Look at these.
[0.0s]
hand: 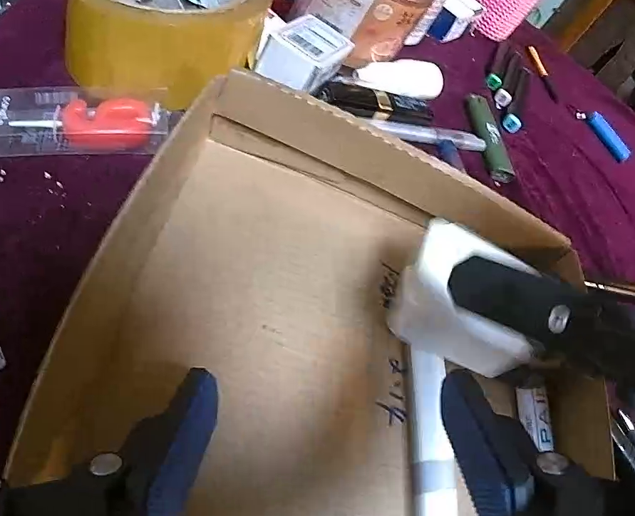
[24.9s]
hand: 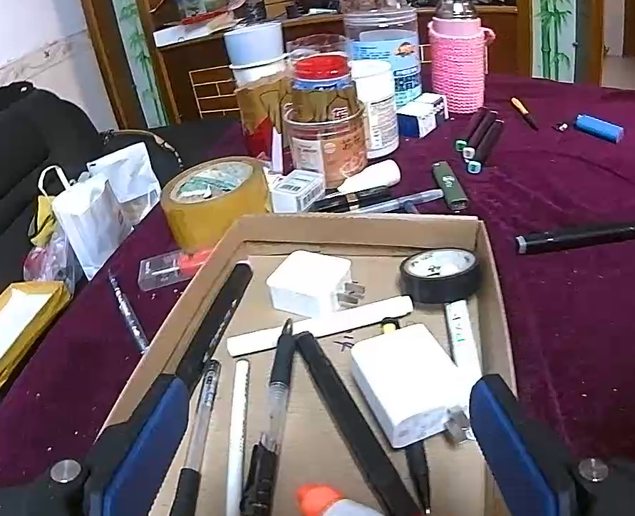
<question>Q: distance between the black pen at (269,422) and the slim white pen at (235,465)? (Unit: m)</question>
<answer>0.033 meters</answer>
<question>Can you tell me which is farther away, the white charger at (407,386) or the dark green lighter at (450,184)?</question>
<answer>the dark green lighter</answer>
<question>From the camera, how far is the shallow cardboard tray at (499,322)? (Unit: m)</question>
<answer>0.237 meters</answer>
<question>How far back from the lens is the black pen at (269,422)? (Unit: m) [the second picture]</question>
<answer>0.237 meters</answer>
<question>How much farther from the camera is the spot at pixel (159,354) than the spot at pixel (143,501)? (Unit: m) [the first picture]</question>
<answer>0.071 meters</answer>
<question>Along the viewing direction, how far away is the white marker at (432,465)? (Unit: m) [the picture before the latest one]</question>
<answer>0.145 meters</answer>
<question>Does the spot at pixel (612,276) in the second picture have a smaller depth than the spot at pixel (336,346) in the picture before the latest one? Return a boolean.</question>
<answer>false</answer>
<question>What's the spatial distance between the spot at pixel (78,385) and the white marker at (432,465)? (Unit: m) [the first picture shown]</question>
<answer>0.123 meters</answer>
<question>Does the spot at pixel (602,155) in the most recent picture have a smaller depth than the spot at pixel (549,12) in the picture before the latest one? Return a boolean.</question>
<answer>true</answer>
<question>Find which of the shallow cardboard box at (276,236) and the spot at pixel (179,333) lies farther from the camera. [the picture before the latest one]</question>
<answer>the shallow cardboard box at (276,236)</answer>
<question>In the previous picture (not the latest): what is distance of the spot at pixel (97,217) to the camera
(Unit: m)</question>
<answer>0.158 meters</answer>
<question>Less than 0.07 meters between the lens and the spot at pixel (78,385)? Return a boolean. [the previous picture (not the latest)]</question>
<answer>false</answer>
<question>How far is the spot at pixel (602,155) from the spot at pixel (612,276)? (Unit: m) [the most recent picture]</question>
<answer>0.246 meters</answer>
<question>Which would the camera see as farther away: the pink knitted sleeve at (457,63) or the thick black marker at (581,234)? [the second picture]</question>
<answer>the pink knitted sleeve</answer>
